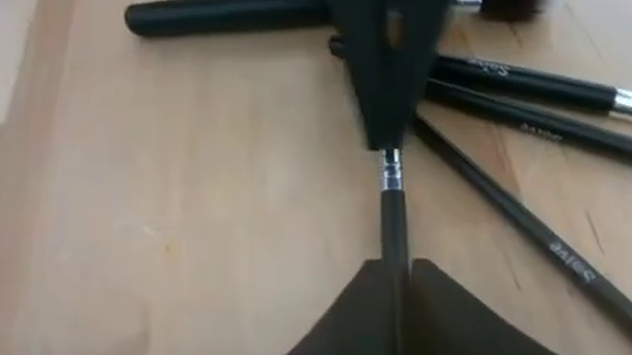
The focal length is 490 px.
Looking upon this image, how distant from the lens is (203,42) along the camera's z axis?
0.15 meters

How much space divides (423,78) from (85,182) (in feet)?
0.28

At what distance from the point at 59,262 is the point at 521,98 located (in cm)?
12.4

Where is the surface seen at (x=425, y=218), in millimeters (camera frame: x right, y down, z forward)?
(26, 10, 116)

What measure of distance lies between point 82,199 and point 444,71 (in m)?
0.10

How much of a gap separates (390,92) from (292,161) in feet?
0.10

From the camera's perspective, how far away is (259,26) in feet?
0.48

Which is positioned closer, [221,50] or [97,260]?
[97,260]

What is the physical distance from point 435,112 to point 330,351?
8.6 cm

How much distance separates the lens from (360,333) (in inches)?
2.74

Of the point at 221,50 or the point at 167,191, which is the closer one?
the point at 167,191

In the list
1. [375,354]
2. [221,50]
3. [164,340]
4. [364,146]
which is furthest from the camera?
[221,50]

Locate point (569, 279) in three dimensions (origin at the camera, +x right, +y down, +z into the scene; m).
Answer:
(0.057, 0.023, 0.104)

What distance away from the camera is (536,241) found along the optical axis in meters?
0.11

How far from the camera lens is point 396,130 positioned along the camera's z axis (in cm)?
11.5

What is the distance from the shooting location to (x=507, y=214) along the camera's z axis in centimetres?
11.2

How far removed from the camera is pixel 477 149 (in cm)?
12.5

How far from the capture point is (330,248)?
0.362 feet

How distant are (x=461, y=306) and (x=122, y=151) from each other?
0.304ft

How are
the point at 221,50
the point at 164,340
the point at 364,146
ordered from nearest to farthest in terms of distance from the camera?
the point at 164,340
the point at 364,146
the point at 221,50

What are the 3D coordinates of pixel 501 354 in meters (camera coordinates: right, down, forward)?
(0.025, 0.024, 0.063)

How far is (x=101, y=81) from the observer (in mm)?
142

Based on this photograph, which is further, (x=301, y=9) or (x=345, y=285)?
(x=301, y=9)
